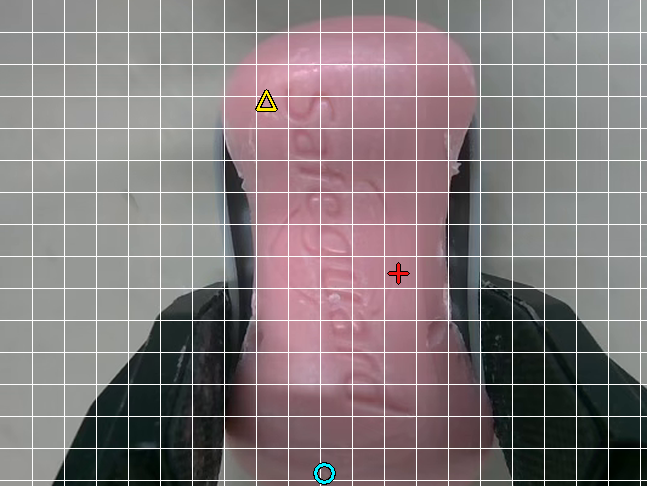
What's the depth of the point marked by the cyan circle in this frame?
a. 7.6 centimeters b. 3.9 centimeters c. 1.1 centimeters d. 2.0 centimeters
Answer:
a
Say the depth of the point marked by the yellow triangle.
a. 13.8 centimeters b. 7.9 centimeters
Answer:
b
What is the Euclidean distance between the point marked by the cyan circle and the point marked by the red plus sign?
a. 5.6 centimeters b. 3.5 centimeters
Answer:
b
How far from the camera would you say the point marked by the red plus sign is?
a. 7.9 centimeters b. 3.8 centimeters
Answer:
a
